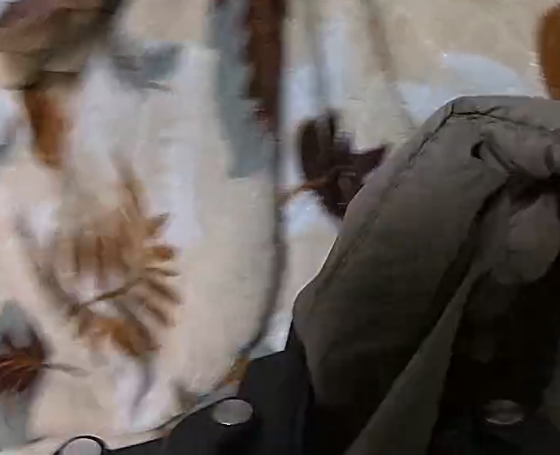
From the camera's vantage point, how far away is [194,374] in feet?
0.996

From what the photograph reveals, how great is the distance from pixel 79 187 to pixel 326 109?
0.188 m

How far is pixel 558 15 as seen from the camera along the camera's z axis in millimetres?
186

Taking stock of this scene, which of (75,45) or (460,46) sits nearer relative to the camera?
(460,46)

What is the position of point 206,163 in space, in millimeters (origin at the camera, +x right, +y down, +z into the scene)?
(-40, -34, 268)

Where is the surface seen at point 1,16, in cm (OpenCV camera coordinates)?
(-22.2, -15.3, 31.9)

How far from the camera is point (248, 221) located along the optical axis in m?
0.267

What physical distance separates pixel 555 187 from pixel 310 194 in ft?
0.573

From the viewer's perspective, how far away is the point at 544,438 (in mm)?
64

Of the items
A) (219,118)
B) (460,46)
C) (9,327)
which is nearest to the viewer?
(460,46)

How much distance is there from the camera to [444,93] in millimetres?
220

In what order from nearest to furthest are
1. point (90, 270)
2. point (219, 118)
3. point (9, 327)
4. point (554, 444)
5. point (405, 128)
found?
point (554, 444) → point (405, 128) → point (219, 118) → point (90, 270) → point (9, 327)

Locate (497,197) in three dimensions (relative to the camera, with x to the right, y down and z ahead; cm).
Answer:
(3.8, -0.5, 8.3)

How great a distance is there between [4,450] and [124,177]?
25.3 cm

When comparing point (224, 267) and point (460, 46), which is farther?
point (224, 267)

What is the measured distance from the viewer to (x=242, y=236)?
27.2 cm

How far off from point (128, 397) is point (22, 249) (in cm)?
14.0

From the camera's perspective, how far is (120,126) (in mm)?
302

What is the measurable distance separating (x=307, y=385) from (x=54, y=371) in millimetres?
296

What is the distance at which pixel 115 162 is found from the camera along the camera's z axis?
0.315 m

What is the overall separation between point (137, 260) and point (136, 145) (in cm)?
7.3

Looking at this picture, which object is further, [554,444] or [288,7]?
[288,7]

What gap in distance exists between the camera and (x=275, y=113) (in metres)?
0.240
